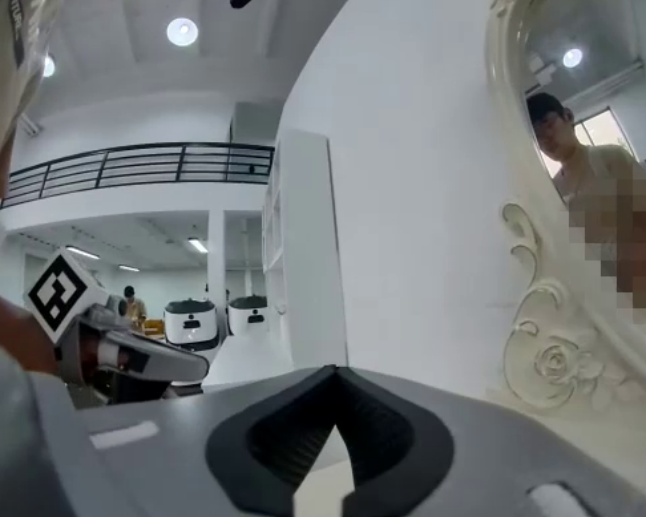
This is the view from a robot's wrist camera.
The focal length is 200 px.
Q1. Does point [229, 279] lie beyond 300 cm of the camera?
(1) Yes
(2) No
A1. 1

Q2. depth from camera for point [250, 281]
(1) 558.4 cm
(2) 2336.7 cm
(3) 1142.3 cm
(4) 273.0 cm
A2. 1

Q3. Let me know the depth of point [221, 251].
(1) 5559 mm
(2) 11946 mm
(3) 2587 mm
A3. 3

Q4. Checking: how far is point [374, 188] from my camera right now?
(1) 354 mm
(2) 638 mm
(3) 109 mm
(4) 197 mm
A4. 2

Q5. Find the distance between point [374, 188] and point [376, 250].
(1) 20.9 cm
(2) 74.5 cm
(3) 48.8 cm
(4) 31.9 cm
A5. 1

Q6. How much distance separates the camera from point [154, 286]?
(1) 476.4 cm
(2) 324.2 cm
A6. 1

